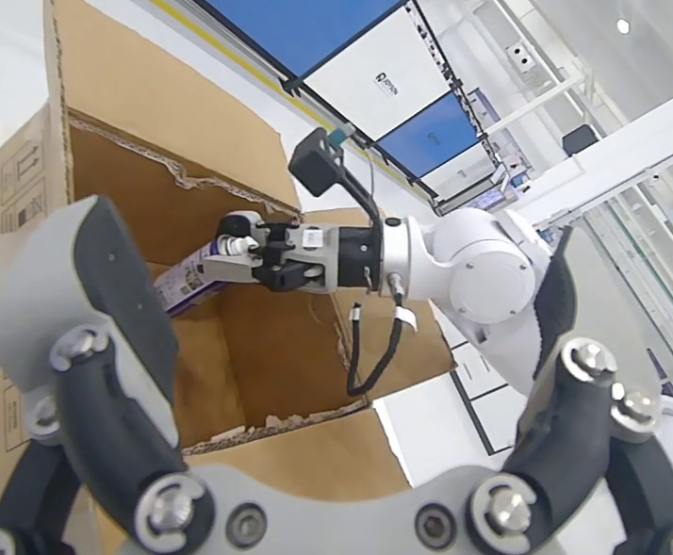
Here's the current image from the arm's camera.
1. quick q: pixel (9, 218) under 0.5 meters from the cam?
yes
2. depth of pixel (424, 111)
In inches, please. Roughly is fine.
166
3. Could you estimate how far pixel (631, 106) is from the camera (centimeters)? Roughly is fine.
563
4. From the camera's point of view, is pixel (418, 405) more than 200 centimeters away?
yes
